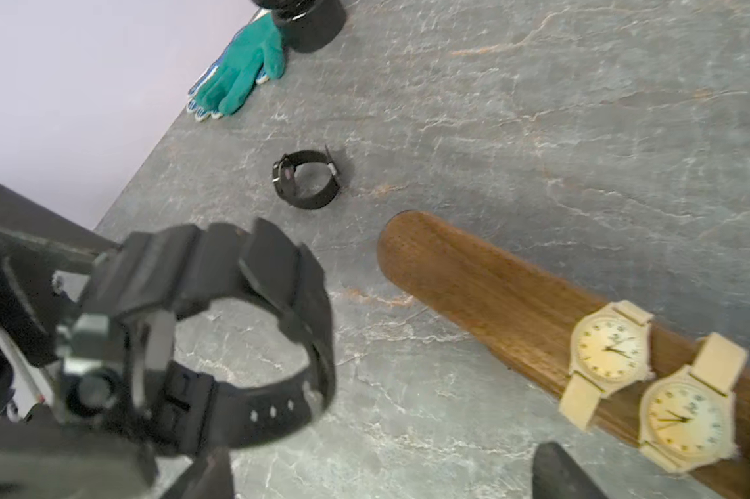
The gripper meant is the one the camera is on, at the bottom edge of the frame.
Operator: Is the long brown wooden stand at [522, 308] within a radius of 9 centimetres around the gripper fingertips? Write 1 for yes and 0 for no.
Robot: 0
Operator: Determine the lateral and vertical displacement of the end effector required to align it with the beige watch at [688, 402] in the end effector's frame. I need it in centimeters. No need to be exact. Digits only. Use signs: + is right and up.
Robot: [13, -6]
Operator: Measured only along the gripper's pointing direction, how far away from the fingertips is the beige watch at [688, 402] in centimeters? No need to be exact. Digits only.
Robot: 7
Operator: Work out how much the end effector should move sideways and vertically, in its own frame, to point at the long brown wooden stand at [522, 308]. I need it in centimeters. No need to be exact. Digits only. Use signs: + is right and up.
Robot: [7, -6]
